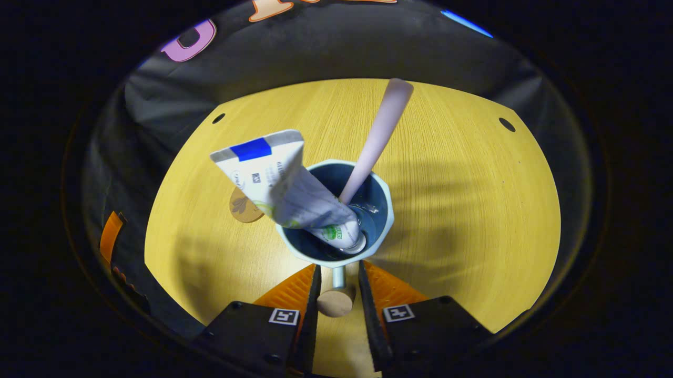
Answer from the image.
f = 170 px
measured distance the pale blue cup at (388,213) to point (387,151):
160 millimeters
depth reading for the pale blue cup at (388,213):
95 millimeters
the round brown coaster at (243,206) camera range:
225 millimeters
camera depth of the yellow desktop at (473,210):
164 millimeters
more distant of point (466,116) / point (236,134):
point (236,134)
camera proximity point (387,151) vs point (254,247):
point (254,247)
